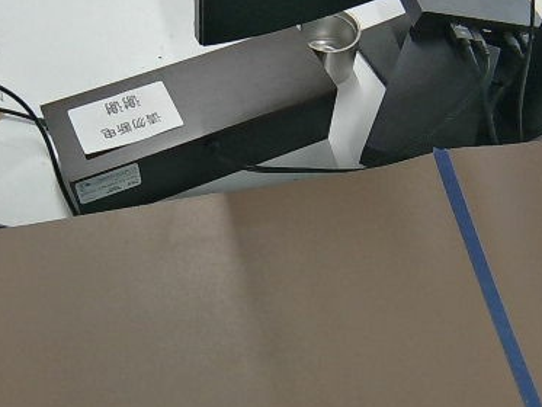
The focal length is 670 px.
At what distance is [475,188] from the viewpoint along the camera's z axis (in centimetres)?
46.0

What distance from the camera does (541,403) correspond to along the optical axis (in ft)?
1.279

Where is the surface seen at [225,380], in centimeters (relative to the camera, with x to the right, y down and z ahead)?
(-2.6, 10.2, 38.7)

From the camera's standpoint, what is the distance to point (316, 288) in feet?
1.374

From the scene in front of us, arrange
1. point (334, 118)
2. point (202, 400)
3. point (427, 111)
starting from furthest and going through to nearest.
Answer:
point (334, 118) > point (427, 111) > point (202, 400)

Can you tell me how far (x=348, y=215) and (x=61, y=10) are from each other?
1.312ft

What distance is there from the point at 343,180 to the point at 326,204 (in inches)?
0.88

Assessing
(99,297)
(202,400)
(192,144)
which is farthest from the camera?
(192,144)

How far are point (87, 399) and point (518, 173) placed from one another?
0.317 meters

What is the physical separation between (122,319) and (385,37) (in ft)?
1.316

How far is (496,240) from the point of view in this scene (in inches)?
17.39

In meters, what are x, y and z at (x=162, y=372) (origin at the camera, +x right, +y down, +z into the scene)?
(-0.063, 0.099, 0.388)

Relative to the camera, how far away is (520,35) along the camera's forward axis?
632mm

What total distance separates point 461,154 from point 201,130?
0.194m

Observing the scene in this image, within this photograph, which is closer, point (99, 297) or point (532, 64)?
point (99, 297)

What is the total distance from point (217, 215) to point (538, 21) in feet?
1.293

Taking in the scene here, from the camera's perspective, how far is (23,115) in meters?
0.596

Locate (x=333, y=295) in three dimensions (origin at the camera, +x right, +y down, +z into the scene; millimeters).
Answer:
(39, 57, 417)

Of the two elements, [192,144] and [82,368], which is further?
[192,144]

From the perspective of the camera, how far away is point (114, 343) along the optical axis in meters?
0.395

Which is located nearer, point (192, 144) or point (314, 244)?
point (314, 244)

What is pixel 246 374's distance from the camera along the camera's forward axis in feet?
1.278

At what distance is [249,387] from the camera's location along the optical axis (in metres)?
0.386
